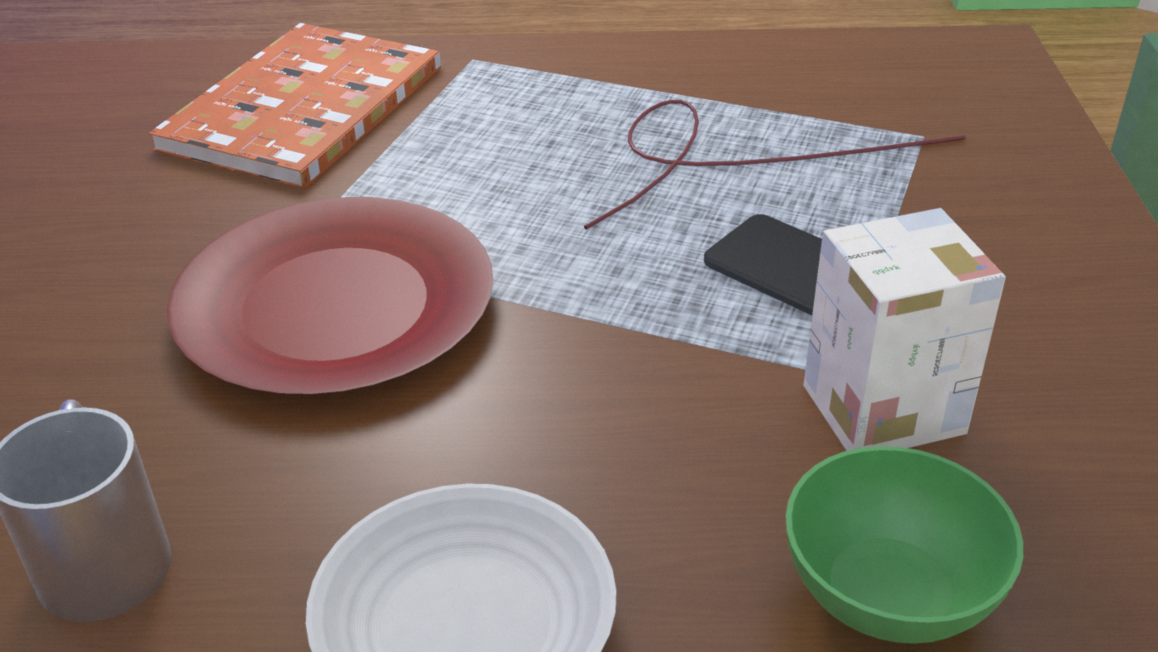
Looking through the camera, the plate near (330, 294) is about 88.0 centimeters away.
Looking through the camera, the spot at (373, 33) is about 331.6 centimeters away.
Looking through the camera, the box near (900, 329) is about 69.3 centimeters away.
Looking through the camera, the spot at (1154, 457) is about 75.1 centimeters away.
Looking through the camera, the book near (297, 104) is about 106.6 centimeters away.
